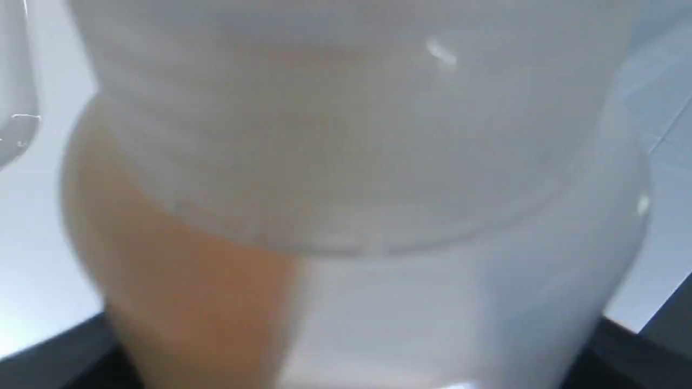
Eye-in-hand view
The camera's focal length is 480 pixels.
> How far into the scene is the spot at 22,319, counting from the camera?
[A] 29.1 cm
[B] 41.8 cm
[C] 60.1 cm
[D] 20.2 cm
[B]
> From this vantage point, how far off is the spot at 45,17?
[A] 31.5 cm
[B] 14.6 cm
[A]
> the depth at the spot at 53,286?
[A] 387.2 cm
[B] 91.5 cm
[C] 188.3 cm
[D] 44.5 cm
[D]
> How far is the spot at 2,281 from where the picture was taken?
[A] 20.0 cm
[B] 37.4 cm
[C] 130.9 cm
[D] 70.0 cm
[B]
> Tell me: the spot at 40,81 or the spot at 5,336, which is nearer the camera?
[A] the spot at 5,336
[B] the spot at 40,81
[B]
